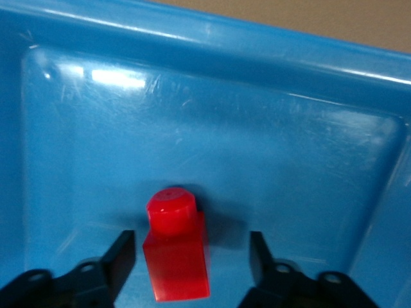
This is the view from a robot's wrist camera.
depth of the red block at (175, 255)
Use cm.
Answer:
approx. 12.5 centimetres
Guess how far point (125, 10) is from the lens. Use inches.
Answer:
approx. 3.7 inches
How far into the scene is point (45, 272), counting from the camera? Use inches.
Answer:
approx. 4.2 inches
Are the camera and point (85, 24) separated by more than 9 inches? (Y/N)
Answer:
N
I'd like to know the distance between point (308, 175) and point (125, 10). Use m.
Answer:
approx. 0.122 metres
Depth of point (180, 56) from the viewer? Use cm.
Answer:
approx. 11.1 centimetres
